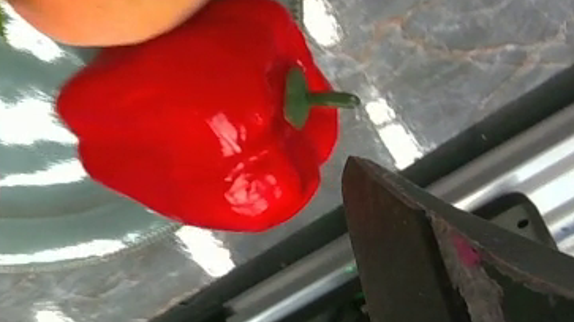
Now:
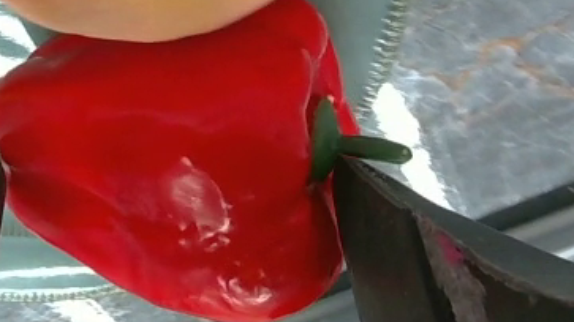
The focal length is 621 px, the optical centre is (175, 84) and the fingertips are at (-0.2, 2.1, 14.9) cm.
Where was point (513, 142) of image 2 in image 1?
[417, 99]
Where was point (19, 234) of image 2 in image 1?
[26, 216]
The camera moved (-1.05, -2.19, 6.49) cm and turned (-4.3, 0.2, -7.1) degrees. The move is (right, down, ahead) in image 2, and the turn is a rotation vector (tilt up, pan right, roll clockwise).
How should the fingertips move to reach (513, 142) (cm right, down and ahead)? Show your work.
Same point in image 1: (417, 99)
Lens distortion: small
Without the rotation = (417, 99) rotated by (4.3, -0.2, 7.1) degrees = (413, 82)
Parallax in x = 413 − 513 = -100 px
Pixels from centre = 413 − 175 = 238 px
Depth = (focal length × move right − pixels from centre × move ahead) / parallax = (621 × (-1.05) − 238 × 6.49) / (-100) = (-652.05 − 1544.62) / (-100) = -2196.67 / (-100) = 22.0 cm
Right of the camera = (x − centre x) × depth / focal length = (513 − 175) × 22.0 / 621 = 12.0 cm
Down from the camera = (y − centre y) × depth / focal length = (142 − 84) × 22.0 / 621 = 2.1 cm
Offset = (right, down, depth) − fingertips = (12.0, 2.1, 22.0) − (-0.2, 2.1, 14.9) = (12.2, 0.0, 7.1) cm
Between the fingers? no
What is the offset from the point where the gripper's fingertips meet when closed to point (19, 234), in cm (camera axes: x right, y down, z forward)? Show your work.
Same point in image 1: (26, 216)
Lens distortion: small
Without the rotation = (26, 216) rotated by (4.3, -0.2, 7.1) degrees = (13, 149)
Parallax in y = 149 − 234 = -85 px
Pixels from centre = 149 − 84 = 65 px
Depth = (focal length × move down − pixels from centre × move ahead) / parallax = (621 × (-2.19) − 65 × 6.49) / (-85) = (-1359.99 − 421.85) / (-85) = -1781.84 / (-85) = 21.0 cm
Right of the camera = (x − centre x) × depth / focal length = (19 − 175) × 21.0 / 621 = -5.3 cm
Down from the camera = (y − centre y) × depth / focal length = (234 − 84) × 21.0 / 621 = 5.1 cm
Offset = (right, down, depth) − fingertips = (-5.3, 5.1, 21.0) − (-0.2, 2.1, 14.9) = (-5.1, 3.0, 6.1) cm
Between the fingers? no
